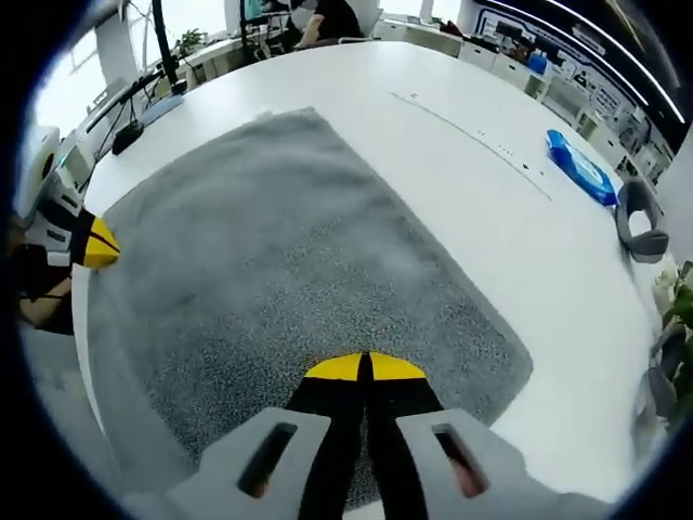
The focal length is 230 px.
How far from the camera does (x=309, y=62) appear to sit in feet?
1.284

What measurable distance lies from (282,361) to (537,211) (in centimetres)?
26.8

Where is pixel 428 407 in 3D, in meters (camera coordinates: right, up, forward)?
(0.023, -0.053, 0.062)

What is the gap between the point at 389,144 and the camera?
216mm

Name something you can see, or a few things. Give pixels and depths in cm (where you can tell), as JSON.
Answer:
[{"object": "seated person", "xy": [325, 20]}, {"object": "white tabletop", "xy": [455, 141], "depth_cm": 23.2}]

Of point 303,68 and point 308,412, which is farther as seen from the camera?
point 303,68

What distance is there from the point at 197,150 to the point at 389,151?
229 millimetres

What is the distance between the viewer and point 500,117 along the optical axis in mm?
300

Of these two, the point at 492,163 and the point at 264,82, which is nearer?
the point at 492,163

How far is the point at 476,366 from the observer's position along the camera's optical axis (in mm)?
113

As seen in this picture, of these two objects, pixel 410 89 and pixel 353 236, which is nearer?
pixel 353 236

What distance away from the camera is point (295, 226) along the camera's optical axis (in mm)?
156

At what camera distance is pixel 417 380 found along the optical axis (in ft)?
0.257

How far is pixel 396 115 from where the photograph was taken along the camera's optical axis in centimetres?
25.2

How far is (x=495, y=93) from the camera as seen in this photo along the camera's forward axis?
0.383 meters

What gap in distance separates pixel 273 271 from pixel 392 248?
7.9cm

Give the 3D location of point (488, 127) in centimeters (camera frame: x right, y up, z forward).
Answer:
(19.6, 19.0, 26.8)

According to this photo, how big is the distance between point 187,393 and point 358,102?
0.360m
